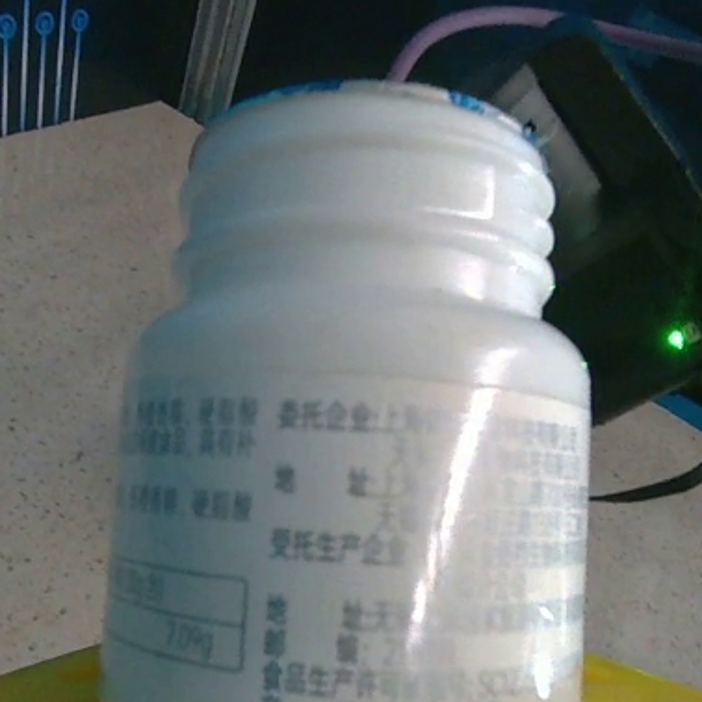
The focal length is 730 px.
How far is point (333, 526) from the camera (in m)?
0.053
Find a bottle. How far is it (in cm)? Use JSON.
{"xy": [342, 650], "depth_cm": 5.2}
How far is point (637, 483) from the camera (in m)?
0.527
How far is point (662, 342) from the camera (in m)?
0.227
